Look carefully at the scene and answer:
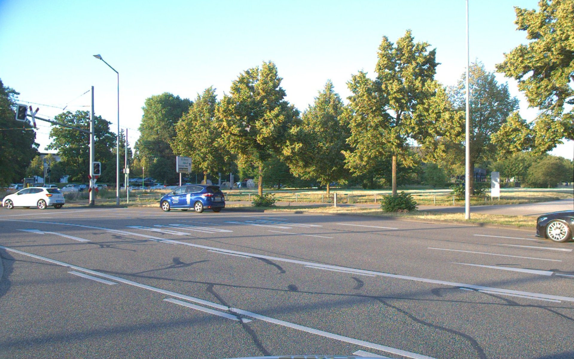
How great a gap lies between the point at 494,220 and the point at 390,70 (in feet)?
29.8

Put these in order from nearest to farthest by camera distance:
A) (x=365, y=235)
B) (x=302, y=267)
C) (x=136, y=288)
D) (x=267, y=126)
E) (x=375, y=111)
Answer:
(x=136, y=288), (x=302, y=267), (x=365, y=235), (x=375, y=111), (x=267, y=126)

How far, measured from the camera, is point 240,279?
795 cm

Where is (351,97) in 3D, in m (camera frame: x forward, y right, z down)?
(25.10, 3.08, -3.93)

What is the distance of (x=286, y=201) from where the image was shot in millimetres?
38862

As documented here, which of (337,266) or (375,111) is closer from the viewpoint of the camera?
(337,266)

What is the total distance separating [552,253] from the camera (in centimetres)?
1152

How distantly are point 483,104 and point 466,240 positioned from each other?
62.1 ft

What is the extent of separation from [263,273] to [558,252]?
25.6ft

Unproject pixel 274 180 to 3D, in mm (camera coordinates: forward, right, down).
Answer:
(78703, -2745, 585)

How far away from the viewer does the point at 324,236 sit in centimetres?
1474

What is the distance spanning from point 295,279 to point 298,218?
15.2 meters

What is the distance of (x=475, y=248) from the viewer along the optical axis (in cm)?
1238

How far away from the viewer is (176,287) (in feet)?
24.2

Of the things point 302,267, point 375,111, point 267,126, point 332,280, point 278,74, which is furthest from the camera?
point 278,74

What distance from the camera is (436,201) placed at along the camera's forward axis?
33.6 m

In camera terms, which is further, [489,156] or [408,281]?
[489,156]

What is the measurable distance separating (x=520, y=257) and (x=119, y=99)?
32109 mm

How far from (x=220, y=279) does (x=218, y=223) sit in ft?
39.0

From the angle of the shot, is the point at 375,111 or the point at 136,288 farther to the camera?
the point at 375,111

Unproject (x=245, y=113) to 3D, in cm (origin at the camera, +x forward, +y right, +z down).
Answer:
(3124, -296, -387)

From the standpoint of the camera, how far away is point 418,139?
86.0 ft

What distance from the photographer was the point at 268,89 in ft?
104
